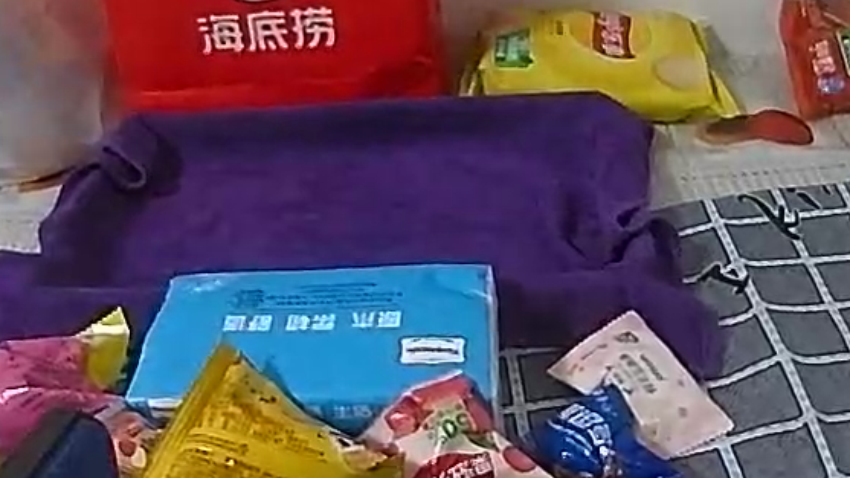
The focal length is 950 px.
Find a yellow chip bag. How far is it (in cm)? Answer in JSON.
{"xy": [638, 57], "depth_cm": 66.0}
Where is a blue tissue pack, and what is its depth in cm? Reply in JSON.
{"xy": [342, 339], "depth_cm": 38.1}
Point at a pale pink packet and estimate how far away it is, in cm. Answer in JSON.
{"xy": [621, 353], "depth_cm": 42.2}
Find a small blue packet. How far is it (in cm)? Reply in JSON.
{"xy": [588, 443], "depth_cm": 37.4}
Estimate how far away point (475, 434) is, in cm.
34.6
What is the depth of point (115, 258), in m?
0.52
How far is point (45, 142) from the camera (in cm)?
61.3
